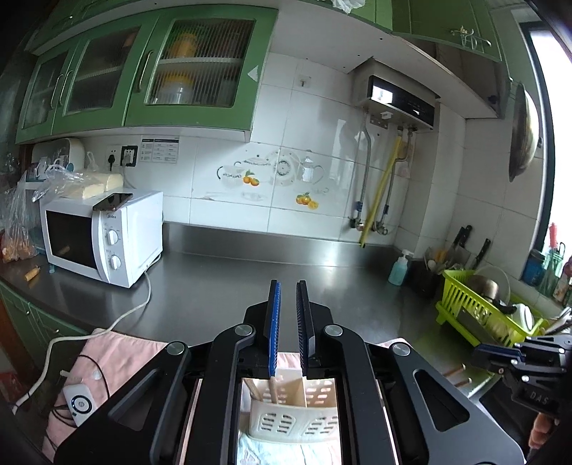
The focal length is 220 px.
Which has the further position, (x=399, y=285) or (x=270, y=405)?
(x=399, y=285)

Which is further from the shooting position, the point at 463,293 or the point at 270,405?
the point at 463,293

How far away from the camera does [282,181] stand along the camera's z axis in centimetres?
87.8

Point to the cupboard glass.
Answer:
(200, 60)

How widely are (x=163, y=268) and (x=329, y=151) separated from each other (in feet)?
2.620

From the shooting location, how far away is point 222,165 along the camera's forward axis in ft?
2.667

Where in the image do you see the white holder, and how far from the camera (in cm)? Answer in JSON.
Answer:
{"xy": [293, 411], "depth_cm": 18.9}

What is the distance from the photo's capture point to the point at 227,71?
0.482 metres

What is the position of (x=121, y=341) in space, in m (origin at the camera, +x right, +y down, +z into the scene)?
(-0.362, 0.238, 0.328)

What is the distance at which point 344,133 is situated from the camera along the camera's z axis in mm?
855

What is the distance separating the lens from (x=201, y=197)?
835 mm

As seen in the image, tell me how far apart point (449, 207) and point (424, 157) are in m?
0.283

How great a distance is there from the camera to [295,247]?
95.2 centimetres

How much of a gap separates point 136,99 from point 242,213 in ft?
1.962

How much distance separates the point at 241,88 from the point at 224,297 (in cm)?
58.6

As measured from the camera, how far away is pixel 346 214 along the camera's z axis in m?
0.971

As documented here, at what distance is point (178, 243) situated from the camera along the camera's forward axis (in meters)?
0.850

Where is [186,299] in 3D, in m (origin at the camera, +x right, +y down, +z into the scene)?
(-0.294, 0.197, 0.569)
